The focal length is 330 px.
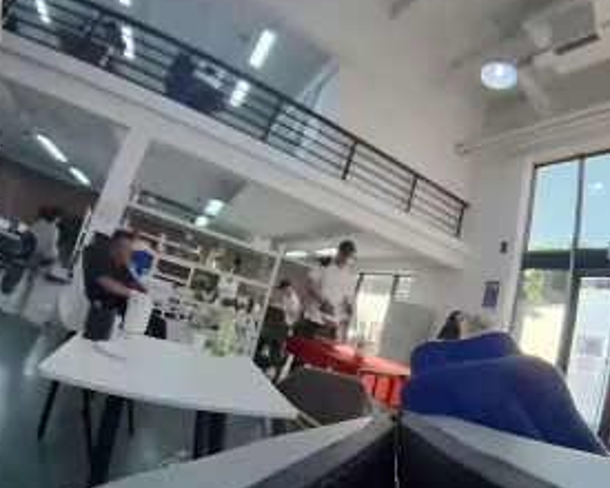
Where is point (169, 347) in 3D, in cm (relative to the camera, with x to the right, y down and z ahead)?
(-57.0, 42.0, 137.1)

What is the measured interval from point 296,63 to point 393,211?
374.9 cm

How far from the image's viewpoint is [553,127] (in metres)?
4.191

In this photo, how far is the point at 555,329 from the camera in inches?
154.33

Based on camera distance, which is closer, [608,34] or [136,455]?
[136,455]

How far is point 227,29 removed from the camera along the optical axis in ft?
19.634

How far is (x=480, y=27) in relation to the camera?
448.2cm

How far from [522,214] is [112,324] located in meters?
5.748

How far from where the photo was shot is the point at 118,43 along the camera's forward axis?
4.070 metres

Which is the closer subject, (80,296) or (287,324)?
(80,296)

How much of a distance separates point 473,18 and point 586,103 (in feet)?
7.541

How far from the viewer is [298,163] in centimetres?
441.3

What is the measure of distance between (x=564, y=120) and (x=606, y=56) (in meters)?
1.161

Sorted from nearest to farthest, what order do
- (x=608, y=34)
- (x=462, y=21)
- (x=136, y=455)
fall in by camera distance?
1. (x=136, y=455)
2. (x=608, y=34)
3. (x=462, y=21)

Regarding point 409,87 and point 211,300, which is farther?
point 409,87

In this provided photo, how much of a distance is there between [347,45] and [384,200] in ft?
8.683

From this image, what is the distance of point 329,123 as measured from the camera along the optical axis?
484.7 cm

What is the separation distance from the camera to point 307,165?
4439 millimetres

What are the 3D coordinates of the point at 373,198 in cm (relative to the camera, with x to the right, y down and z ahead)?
(98.9, -67.3, 481.2)

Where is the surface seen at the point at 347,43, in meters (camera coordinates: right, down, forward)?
(0.564, -3.269, 4.993)

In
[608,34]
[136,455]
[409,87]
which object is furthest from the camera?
[409,87]

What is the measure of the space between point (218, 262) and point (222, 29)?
468.6 cm

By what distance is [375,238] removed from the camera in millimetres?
5603
